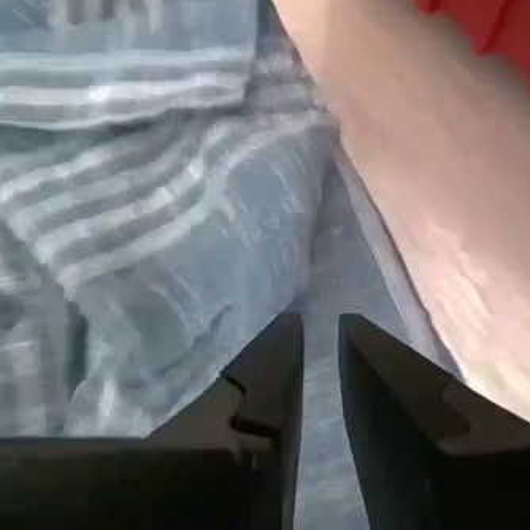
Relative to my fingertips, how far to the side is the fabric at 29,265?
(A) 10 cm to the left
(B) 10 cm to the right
A
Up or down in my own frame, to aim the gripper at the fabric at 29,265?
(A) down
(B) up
A
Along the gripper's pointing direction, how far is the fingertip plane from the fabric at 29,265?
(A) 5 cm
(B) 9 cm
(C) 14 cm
B
